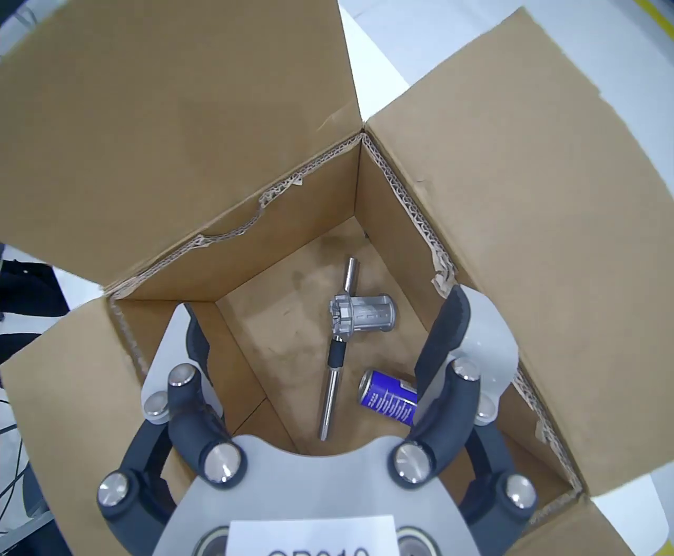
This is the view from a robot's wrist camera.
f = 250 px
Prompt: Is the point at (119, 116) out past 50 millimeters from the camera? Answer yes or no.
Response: yes

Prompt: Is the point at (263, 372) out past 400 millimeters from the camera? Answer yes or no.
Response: no

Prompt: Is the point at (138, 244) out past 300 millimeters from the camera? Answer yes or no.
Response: no

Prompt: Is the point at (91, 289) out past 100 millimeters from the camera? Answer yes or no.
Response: yes

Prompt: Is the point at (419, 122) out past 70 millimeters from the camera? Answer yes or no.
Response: yes

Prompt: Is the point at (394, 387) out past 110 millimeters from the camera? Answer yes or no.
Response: yes

